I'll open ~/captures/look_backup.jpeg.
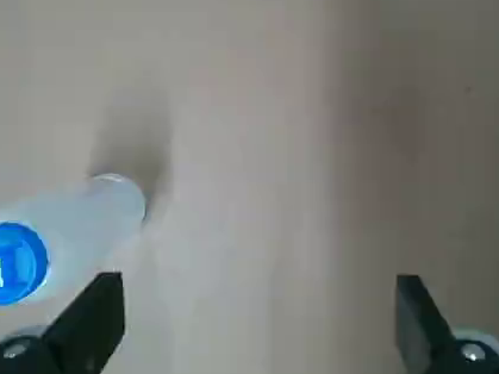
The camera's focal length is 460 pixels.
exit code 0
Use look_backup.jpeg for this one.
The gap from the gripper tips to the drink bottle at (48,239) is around 0.292 meters.
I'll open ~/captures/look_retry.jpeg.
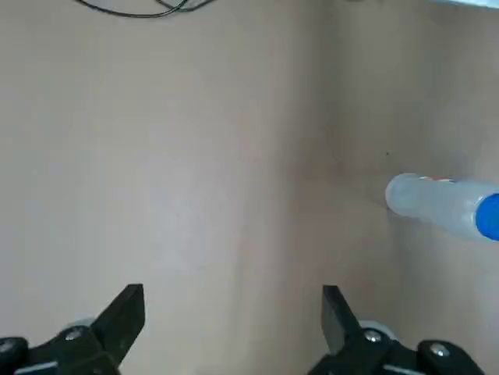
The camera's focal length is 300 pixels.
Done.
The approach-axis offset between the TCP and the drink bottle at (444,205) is 0.294 meters.
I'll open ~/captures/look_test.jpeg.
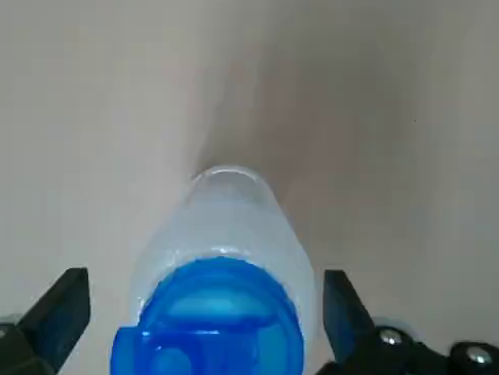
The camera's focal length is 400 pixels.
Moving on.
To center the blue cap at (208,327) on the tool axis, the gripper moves 0.002 meters to the right and 0.007 meters down.
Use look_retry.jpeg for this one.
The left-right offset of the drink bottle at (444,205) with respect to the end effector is 0.290 meters to the right.
